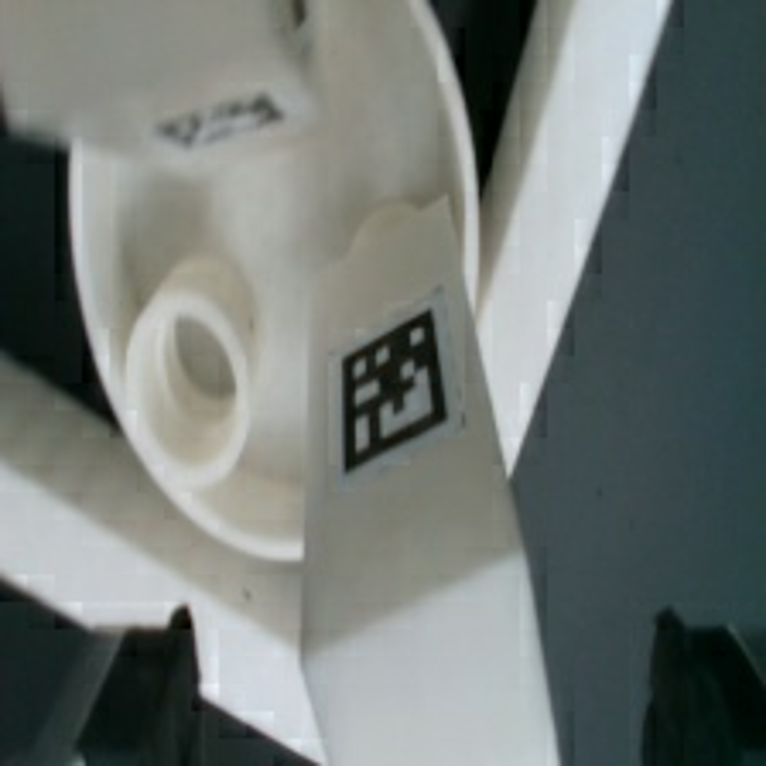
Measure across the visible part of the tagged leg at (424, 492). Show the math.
Physical span ≈ 3.6 cm
Opposite edges: (308, 512), (503, 479)
Span in pixels = sqrt((503 - 308)^2 + (512 - 479)^2) = 198 px
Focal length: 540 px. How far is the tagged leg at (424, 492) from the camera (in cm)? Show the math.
Distance from the camera = focal length * physical span / span in pixels = 540 * 3.6 / 198 = 9.8 cm
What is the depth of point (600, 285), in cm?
17.3
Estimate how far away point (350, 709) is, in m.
0.084
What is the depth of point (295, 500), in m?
0.164
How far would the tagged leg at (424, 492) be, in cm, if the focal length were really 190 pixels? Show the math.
Distance from the camera = focal length * physical span / span in pixels = 190 * 3.6 / 198 = 3.5 cm
